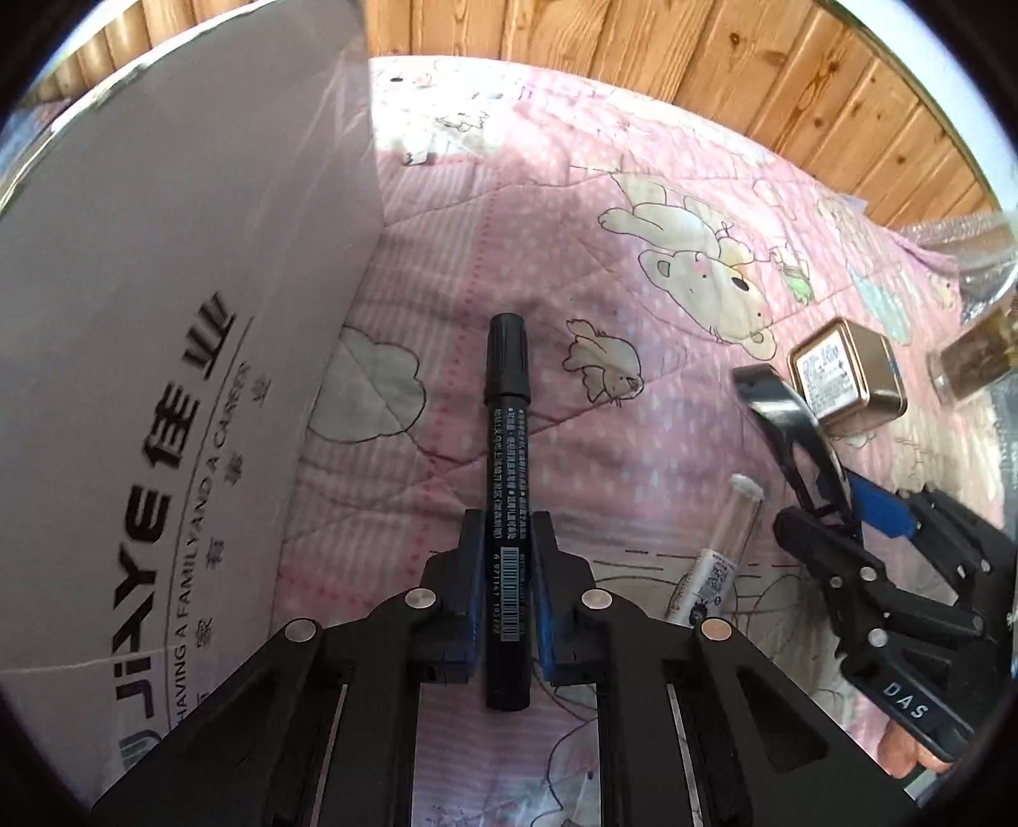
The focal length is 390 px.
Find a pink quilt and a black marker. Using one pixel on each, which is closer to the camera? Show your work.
Pink quilt: pixel (662, 254), depth ≈ 17.8 cm
Black marker: pixel (507, 389), depth ≈ 12.9 cm
Depths: 12.9 < 17.8
Answer: black marker
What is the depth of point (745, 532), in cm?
13.2
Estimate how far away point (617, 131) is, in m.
0.22
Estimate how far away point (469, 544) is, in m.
0.10
